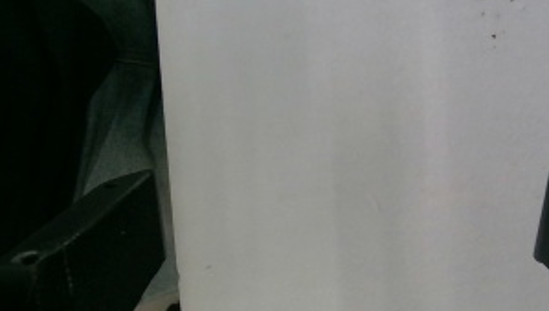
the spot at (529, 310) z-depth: 18.9 cm
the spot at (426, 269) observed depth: 20.1 cm
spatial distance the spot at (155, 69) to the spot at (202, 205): 22.3 cm
